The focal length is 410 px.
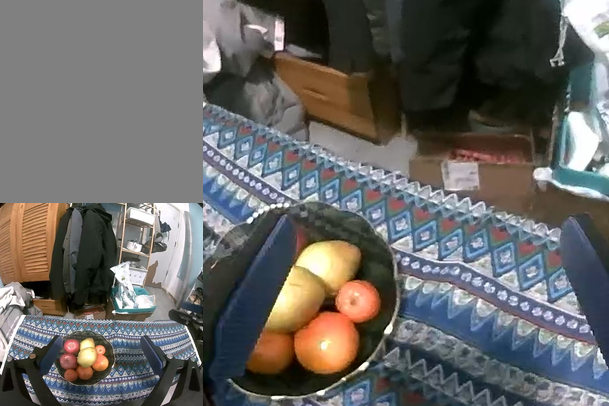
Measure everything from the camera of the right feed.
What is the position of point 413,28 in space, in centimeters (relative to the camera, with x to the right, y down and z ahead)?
(0.9, -26.5, 58.0)

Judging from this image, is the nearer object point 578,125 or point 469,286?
point 469,286

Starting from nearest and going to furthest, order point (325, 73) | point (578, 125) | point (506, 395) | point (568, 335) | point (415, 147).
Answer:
1. point (506, 395)
2. point (568, 335)
3. point (578, 125)
4. point (325, 73)
5. point (415, 147)

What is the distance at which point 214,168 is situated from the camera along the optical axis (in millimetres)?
580

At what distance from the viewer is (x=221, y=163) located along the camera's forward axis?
58.4 cm

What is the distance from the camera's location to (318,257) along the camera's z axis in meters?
0.420

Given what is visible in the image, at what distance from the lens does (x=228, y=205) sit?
0.548 m

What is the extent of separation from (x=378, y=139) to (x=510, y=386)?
789 mm

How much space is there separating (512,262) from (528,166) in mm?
406

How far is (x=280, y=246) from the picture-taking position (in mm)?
104

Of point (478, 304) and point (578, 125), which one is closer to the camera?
point (478, 304)

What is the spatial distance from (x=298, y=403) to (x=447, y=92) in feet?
1.745

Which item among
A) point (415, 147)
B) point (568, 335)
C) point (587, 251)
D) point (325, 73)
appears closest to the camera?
point (587, 251)

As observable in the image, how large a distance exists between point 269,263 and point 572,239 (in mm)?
78

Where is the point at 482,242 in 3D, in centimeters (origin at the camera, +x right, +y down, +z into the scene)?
(8.3, 4.5, 44.3)

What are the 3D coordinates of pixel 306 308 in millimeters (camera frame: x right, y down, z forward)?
(-91, 100, 363)

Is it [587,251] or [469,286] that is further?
[469,286]

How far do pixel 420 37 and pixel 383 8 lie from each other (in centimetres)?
10.1

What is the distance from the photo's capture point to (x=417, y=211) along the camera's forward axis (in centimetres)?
50.2

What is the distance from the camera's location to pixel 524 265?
1.430ft

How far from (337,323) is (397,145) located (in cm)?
75.2

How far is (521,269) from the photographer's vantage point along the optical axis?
434 mm

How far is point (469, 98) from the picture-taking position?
968mm
